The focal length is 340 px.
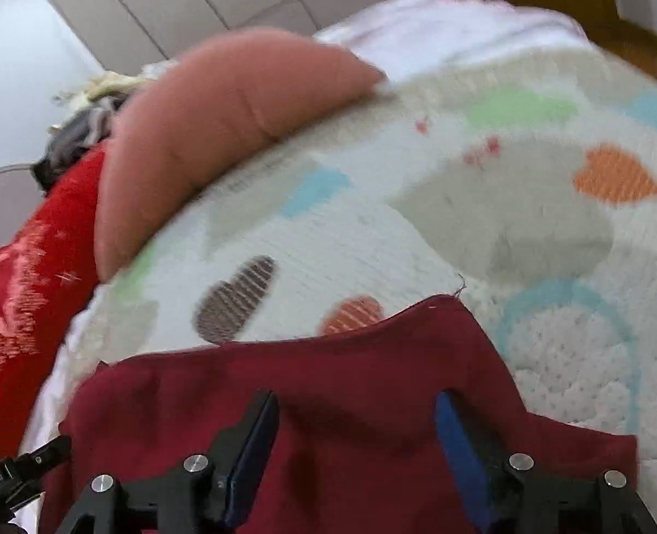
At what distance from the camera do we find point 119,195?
0.339m

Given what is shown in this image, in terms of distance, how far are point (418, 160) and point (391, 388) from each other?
16.2 centimetres

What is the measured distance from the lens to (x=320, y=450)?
0.402ft

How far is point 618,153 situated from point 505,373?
161mm

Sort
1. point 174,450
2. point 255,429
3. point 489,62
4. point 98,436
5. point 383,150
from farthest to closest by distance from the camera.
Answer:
1. point 489,62
2. point 383,150
3. point 98,436
4. point 174,450
5. point 255,429

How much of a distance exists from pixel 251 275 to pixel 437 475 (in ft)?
0.590

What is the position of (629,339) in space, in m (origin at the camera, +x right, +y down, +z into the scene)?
(0.115, 0.023, 0.088)

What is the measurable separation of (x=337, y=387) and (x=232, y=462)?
6.8 cm

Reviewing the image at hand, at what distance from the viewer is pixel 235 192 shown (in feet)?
1.087

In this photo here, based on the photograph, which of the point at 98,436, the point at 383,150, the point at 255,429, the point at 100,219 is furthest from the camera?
the point at 100,219

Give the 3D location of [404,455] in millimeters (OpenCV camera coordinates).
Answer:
(28, 69, 108)

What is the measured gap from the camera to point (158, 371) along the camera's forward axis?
0.592 feet

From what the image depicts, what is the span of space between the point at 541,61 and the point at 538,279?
0.292 m

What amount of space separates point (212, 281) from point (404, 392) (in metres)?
0.190

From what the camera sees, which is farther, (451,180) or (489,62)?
(489,62)

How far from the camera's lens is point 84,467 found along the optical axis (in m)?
0.163

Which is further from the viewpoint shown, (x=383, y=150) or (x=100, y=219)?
(x=100, y=219)

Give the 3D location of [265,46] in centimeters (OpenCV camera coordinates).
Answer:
(-7.5, -25.8, 32.5)

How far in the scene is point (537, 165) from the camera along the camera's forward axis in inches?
6.46

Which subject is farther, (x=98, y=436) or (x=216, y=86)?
(x=216, y=86)

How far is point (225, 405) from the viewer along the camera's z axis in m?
0.155

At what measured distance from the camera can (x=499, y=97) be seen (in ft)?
0.769

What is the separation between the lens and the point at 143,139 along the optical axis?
0.329 meters
